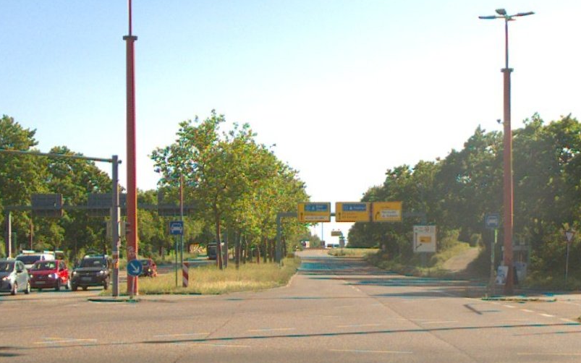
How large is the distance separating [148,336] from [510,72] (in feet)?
117

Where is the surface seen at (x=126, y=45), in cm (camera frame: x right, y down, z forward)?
(-670, -531, 4836)

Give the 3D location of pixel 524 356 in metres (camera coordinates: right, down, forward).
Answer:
(3.83, 2.73, 18.92)

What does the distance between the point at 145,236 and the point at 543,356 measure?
26.6m

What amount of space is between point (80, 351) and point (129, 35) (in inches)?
1193

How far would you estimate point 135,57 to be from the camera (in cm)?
4846

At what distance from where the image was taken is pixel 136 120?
48299 millimetres

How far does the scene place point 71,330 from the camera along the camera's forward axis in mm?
25295

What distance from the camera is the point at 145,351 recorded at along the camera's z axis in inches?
761

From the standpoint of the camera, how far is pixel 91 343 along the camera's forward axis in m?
21.1

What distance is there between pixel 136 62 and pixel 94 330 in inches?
965

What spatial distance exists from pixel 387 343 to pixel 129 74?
28.8 m

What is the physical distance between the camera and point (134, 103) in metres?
48.4

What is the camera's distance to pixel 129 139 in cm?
4817

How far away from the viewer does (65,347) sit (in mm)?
20158

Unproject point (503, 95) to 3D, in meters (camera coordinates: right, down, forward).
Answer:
(10.04, -3.84, 55.22)

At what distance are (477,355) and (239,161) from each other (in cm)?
6177

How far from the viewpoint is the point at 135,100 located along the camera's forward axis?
48308 mm
